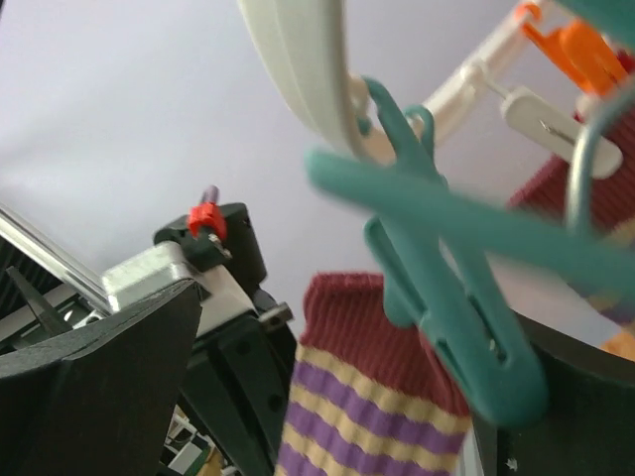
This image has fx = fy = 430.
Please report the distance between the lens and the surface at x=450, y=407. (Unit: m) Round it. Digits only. 0.15
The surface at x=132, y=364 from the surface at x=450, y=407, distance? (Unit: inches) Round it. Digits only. 4
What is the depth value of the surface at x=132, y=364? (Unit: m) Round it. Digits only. 0.10
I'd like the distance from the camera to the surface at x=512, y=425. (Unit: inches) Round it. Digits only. 3
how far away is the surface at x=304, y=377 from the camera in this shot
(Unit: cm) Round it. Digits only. 19
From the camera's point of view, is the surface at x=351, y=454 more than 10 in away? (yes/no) No
